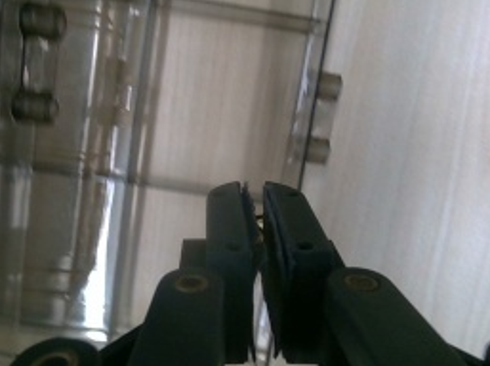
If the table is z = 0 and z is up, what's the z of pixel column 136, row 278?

0.0 cm

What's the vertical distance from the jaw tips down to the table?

6.8 cm

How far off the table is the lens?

17.9 cm

